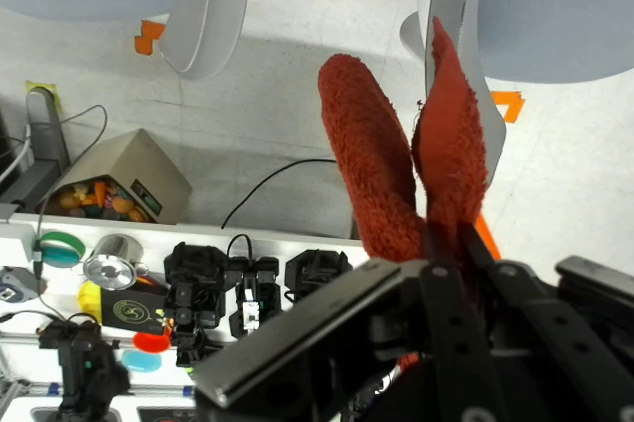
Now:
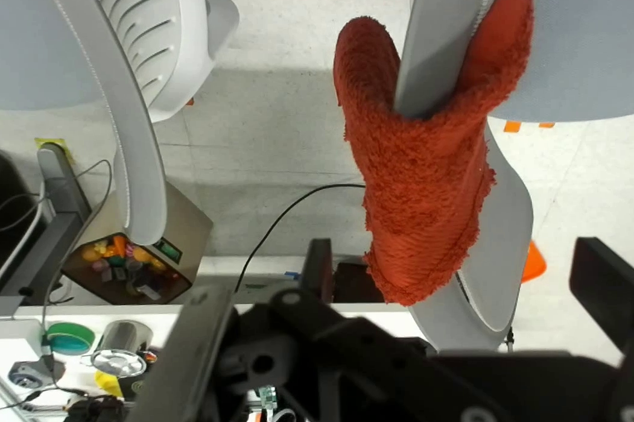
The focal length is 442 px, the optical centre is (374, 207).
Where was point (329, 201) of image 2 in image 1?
[307, 175]
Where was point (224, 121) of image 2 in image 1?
[218, 84]
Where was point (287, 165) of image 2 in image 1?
[272, 135]
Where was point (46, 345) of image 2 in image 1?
[38, 251]
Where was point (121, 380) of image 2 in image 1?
[105, 297]
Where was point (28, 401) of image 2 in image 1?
out of view
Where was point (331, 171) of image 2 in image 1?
[313, 145]
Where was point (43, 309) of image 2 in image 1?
[39, 217]
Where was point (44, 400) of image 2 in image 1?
[13, 326]
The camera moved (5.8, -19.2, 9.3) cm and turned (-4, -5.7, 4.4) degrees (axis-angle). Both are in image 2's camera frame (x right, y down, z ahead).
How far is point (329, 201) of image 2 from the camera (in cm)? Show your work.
Match in image 1: (307, 175)
Lens distortion: small
Corrected for the turn = (307, 175) rotated by (4, 5.7, -4.4) degrees = (348, 148)
Parallax in y = 148 - 201 = -53 px
Pixels from centre = 148 - 207 = -59 px
Depth = (focal length × move down - pixels from centre × move ahead) / parallax = (442 × (-19.2) - (-59) × 9.3) / (-53) = (-8486.4 - (-548.7)) / (-53) = -7937.7 / (-53) = 149.8 cm
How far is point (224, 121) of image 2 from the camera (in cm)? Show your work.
Match in image 1: (218, 84)
Lens distortion: small
Corrected for the turn = (218, 84) rotated by (4, 5.7, -4.4) degrees = (253, 65)
Parallax in y = 65 - 121 = -56 px
Pixels from centre = 65 - 207 = -142 px
Depth = (focal length × move down - pixels from centre × move ahead) / parallax = (442 × (-19.2) - (-142) × 9.3) / (-56) = (-8486.4 - (-1320.6)) / (-56) = -7165.8 / (-56) = 128.0 cm
